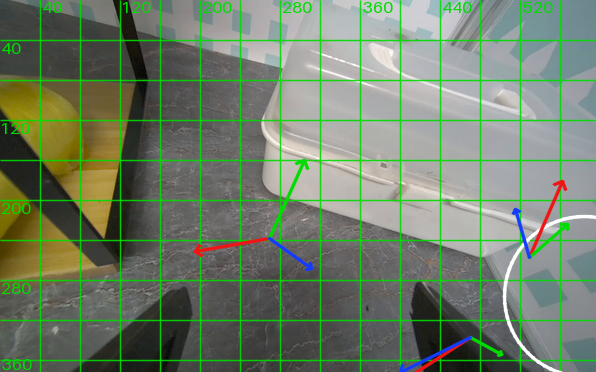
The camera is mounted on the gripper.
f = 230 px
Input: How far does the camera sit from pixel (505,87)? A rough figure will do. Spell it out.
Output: one hundred ninety millimetres
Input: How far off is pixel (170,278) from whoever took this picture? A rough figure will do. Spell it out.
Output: one hundred sixty-five millimetres
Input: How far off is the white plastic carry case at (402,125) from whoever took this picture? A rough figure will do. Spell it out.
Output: one hundred fifty-three millimetres
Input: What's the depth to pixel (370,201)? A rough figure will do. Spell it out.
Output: two hundred millimetres
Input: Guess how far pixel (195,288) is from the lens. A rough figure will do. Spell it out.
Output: one hundred sixty-six millimetres
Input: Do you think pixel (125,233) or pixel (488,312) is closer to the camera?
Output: pixel (125,233)
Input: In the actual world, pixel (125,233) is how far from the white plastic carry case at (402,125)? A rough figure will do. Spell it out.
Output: two hundred nine millimetres
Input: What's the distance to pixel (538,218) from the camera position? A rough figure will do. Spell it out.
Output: one hundred ninety-four millimetres
